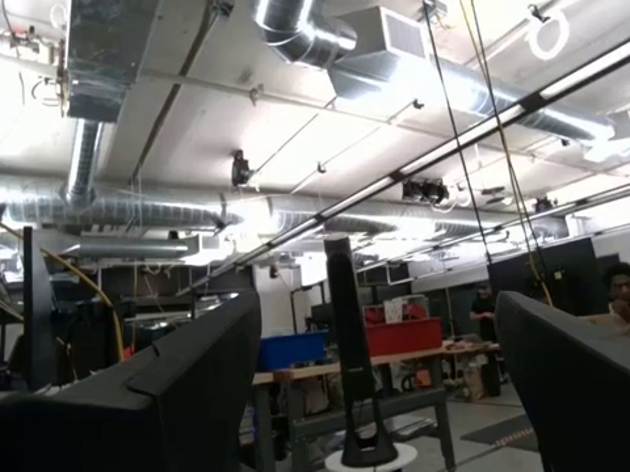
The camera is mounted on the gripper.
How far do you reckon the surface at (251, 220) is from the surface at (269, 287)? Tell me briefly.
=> That's roughly 0.88m.
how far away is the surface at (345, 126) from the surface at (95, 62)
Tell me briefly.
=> Roughly 2.17m.
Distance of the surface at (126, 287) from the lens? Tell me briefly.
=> Depth: 5.09m.
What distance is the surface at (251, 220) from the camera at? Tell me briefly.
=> 4.78m, roughly.
